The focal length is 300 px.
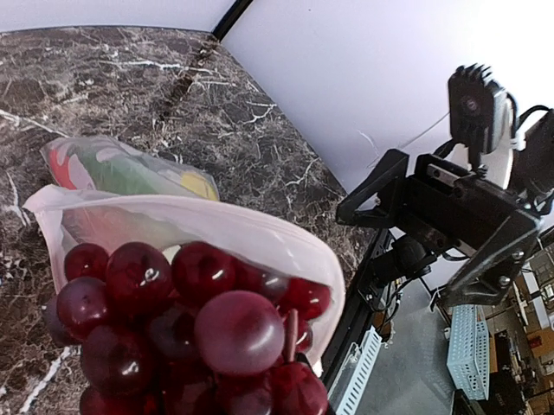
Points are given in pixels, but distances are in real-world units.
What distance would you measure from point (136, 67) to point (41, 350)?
472 millimetres

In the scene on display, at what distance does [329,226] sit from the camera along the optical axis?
58.7cm

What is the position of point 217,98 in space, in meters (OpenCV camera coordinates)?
(-0.106, -0.224, 0.572)

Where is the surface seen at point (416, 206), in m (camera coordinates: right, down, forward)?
(0.122, -0.002, 0.225)

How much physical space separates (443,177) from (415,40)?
56.4 cm

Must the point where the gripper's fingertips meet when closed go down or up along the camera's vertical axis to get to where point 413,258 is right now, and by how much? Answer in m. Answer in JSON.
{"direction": "down", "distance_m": 0.039}

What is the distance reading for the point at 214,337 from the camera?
64mm

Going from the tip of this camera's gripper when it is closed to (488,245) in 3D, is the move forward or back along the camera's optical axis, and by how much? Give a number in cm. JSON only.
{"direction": "forward", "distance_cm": 4.0}

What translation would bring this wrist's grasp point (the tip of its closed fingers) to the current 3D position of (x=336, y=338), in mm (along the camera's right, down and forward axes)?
(104, 153, 344)

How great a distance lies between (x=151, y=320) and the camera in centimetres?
7.6

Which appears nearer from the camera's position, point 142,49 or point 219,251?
point 219,251

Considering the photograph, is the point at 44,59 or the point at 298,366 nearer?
the point at 298,366

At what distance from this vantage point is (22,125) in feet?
0.89

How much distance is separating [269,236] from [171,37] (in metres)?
0.68

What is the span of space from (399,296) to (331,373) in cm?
28.1

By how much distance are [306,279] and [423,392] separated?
65.7 centimetres

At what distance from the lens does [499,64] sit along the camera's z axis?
1.573 ft

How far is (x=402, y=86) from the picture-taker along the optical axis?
626mm

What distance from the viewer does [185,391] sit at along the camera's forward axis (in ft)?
0.22

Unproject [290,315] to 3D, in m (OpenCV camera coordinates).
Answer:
(0.006, 0.032, 0.087)

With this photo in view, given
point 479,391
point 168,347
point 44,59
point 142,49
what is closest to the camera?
point 168,347

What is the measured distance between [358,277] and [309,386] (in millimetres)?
526

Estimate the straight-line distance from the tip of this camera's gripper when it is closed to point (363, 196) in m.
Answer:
0.14

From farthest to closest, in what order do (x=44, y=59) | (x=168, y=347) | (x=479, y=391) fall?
1. (x=479, y=391)
2. (x=44, y=59)
3. (x=168, y=347)

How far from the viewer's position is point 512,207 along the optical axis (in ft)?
0.47

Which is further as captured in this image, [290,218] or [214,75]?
[214,75]

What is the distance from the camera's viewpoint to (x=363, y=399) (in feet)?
1.30
